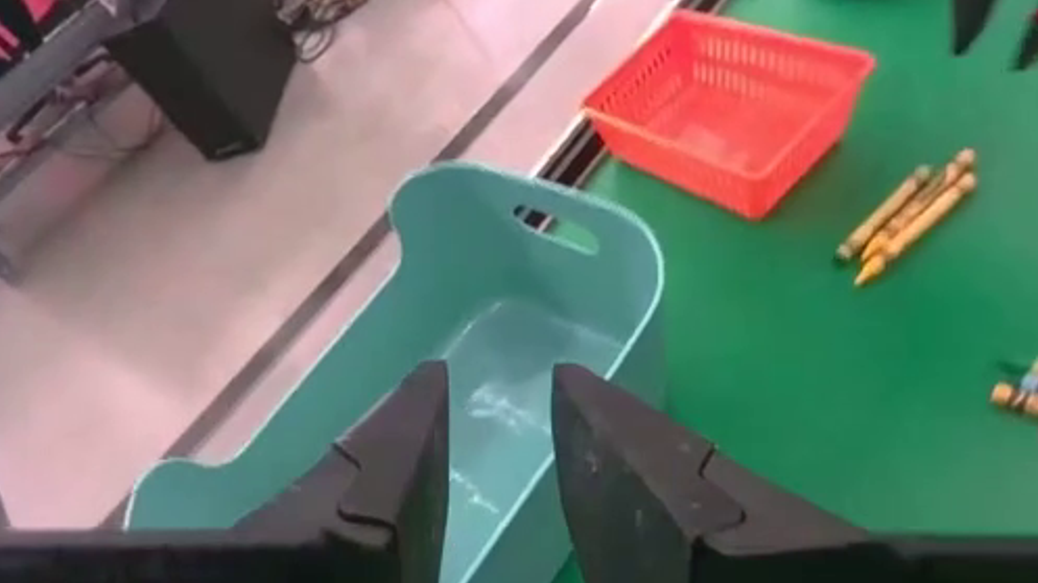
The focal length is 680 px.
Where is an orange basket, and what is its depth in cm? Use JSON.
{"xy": [719, 109], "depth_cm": 49.5}
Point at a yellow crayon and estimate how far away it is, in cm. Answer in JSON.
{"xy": [965, 184], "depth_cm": 38.0}
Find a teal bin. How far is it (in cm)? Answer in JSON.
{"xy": [506, 299], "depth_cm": 46.2}
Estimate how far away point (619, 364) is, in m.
0.278
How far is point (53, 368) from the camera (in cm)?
221.7
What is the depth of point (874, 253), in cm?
38.1
